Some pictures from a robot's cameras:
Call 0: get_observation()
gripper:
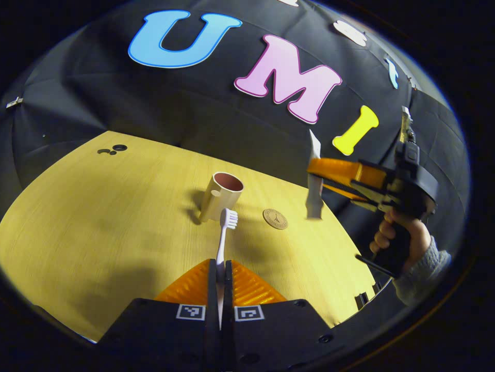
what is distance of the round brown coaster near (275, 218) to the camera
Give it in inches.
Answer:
Depth: 19.3 inches.
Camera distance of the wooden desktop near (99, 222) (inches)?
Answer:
It's 8.0 inches away.
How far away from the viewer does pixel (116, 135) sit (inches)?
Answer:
Pixel (116, 135) sits about 18.4 inches away.
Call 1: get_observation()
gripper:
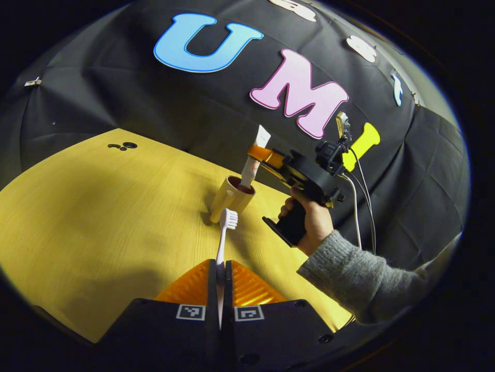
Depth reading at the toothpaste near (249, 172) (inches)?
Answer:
I'd say 14.3 inches.
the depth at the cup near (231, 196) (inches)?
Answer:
The depth is 12.0 inches.
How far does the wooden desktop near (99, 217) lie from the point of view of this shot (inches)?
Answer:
Roughly 7.3 inches from the viewpoint.
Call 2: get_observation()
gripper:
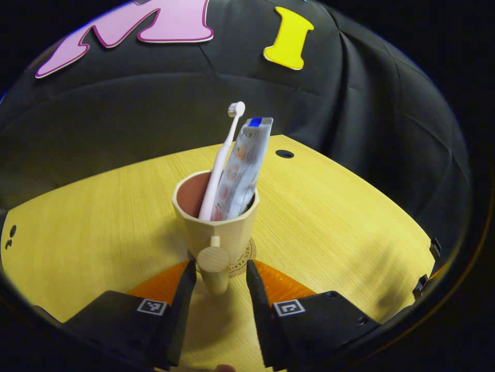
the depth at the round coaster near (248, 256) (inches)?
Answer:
Somewhere near 7.5 inches.
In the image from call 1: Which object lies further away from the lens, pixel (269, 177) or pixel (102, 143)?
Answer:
Pixel (269, 177) is further away.
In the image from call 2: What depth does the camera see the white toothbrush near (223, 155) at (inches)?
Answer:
Looks like 6.6 inches.
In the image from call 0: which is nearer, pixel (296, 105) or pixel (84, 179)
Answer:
The nearer one is pixel (84, 179).
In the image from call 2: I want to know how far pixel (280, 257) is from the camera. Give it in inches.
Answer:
That's 7.6 inches.
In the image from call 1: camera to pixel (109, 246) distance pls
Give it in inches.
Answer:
6.2 inches or so.
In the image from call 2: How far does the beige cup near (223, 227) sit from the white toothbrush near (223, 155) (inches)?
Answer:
3.5 inches or so.
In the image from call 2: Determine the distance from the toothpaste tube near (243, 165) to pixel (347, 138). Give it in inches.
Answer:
That's roughly 26.1 inches.
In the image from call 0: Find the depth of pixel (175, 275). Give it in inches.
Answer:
Close to 8.3 inches.
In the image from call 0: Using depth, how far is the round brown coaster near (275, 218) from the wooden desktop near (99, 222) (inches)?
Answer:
It comes to 17.9 inches.
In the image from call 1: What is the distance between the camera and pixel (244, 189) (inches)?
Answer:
Somewhere near 14.7 inches.
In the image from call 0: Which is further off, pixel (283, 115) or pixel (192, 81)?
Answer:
I think pixel (283, 115).
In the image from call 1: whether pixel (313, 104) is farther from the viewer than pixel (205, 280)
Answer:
yes
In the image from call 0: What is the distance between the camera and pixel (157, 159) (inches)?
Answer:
The depth is 18.5 inches.
